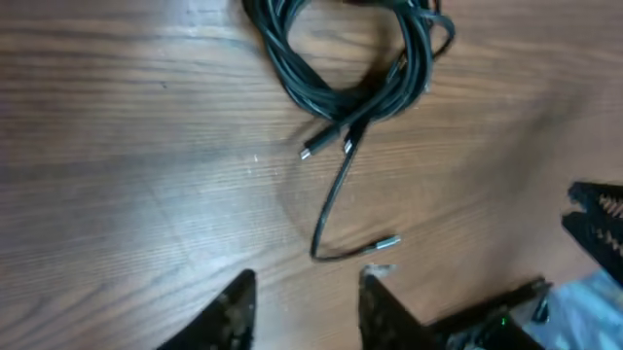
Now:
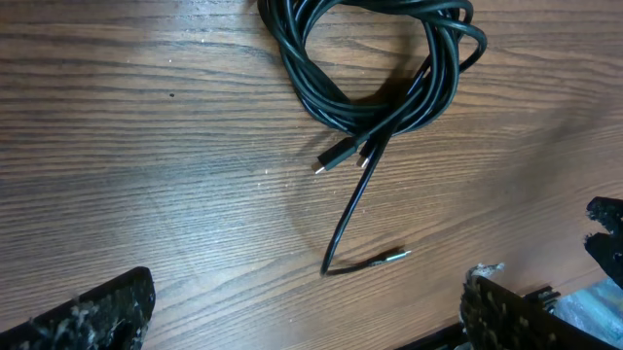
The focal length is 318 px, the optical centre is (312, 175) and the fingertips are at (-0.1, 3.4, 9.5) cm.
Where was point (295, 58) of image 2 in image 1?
[278, 48]
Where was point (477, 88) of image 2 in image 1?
[455, 80]
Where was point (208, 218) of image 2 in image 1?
[202, 205]
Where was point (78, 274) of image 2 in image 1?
[77, 260]
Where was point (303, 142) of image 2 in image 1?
[290, 131]
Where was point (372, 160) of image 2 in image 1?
[355, 145]
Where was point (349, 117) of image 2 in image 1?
[333, 105]
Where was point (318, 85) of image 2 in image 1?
[302, 75]
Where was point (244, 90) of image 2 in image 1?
[233, 82]
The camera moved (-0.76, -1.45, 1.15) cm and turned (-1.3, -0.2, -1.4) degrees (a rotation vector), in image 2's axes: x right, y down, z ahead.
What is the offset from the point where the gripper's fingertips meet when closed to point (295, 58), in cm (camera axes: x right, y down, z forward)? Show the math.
Match in image 1: (278, 48)
Lens distortion: small
Corrected for the turn = (278, 48) rotated by (1.3, 0.2, 1.4) degrees = (282, 39)
Shift in y = 39 − 58 = -19 px
Pixels from centre = 39 − 175 = -136 px
Depth = (focal length × move down − pixels from centre × move ahead) ÷ shift = (318 × (-1.45) − (-136) × 1.15) ÷ (-19) = (-461.1 − (-156.4)) ÷ (-19) = -304.7 ÷ (-19) = 16.0 cm
Right of the camera = (x − centre x) × depth ÷ focal length = (295 − 312) × 16.0 ÷ 318 = -0.9 cm
Down from the camera = (y − centre y) × depth ÷ focal length = (58 − 175) × 16.0 ÷ 318 = -5.9 cm
Offset = (right, down, depth) − fingertips = (-0.9, -5.9, 16.0) − (-0.1, 3.4, 9.5) = (-0.8, -9.3, 6.5) cm
Between the fingers? no
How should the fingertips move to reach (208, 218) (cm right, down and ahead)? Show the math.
Match in image 1: (202, 205)
Lens distortion: small
Corrected for the turn = (202, 205) rotated by (1.3, 0.2, 1.4) degrees = (203, 195)
Shift in y = 195 − 218 = -23 px
Pixels from centre = 195 − 175 = 20 px
Depth = (focal length × move down − pixels from centre × move ahead) ÷ shift = (318 × (-1.45) − 20 × 1.15) ÷ (-23) = (-461.1 − 23) ÷ (-23) = -484.1 ÷ (-23) = 21.0 cm
Right of the camera = (x − centre x) × depth ÷ focal length = (208 − 312) × 21.0 ÷ 318 = -6.9 cm
Down from the camera = (y − centre y) × depth ÷ focal length = (218 − 175) × 21.0 ÷ 318 = 2.8 cm
Offset = (right, down, depth) − fingertips = (-6.9, 2.8, 21.0) − (-0.1, 3.4, 9.5) = (-6.8, -0.6, 11.5) cm
Between the fingers? no
